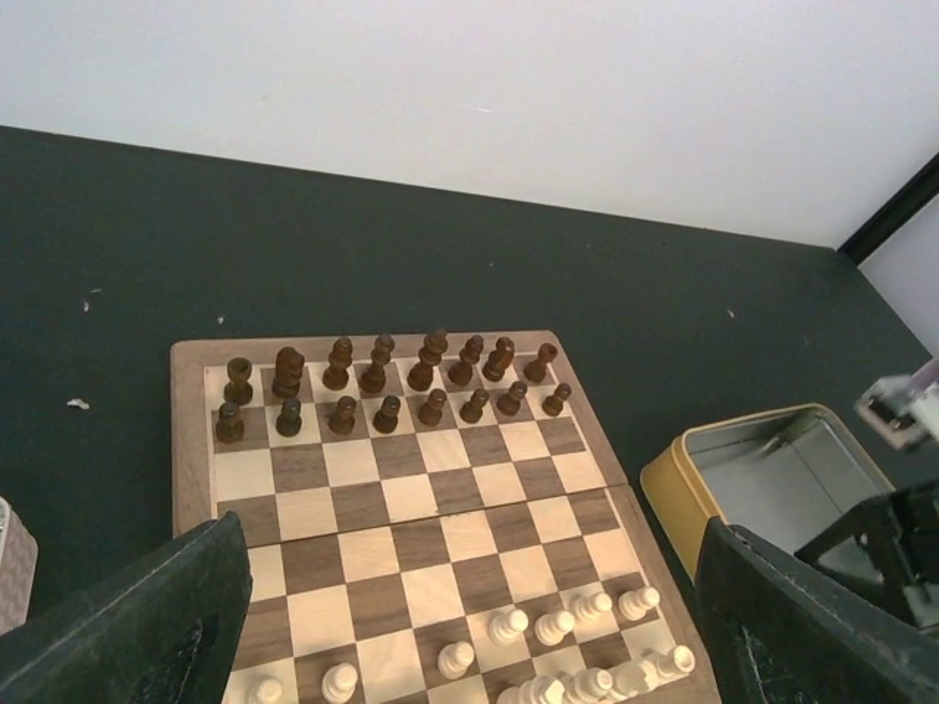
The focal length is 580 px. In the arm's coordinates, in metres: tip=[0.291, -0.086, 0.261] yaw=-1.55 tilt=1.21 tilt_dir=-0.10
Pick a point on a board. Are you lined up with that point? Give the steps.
Board: pixel (392, 541)
Where the gripper would land if lowered straight down: below the image
Offset right in the image ≈ 0.023 m
Offset up in the image ≈ 0.103 m
Image right, in the arm's axes = (cos(yaw), sin(yaw)) = (cos(-1.55), sin(-1.55)) = (0.021, -1.000)
Image up, in the arm's axes = (-sin(yaw), cos(yaw)) = (1.000, 0.021)
Move = offset right · image right + offset up · image up = 0.023 · (0.021, -1.000) + 0.103 · (1.000, 0.021) = (0.103, -0.021) m
Target = tip + move = (0.291, -0.086) + (0.103, -0.021) = (0.394, -0.107) m
Length of the move = √(0.103² + (-0.021)²) = 0.105 m
Lined up (within 0.02 m)? 0.105 ≥ 0.02, so no
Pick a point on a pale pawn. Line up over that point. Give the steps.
Pale pawn: pixel (458, 656)
Where the gripper would land if lowered straight down: below the image
Offset right in the image ≈ 0.059 m
Offset up in the image ≈ 0.042 m
Image right, in the arm's axes = (cos(yaw), sin(yaw)) = (cos(-1.55), sin(-1.55)) = (0.021, -1.000)
Image up, in the arm's axes = (-sin(yaw), cos(yaw)) = (1.000, 0.021)
Move = offset right · image right + offset up · image up = 0.059 · (0.021, -1.000) + 0.042 · (1.000, 0.021) = (0.043, -0.058) m
Target = tip + move = (0.291, -0.086) + (0.043, -0.058) = (0.334, -0.144) m
Length of the move = √(0.043² + (-0.058)²) = 0.072 m
Lined up to begin with (within 0.02 m)? 0.072 ≥ 0.02, so no
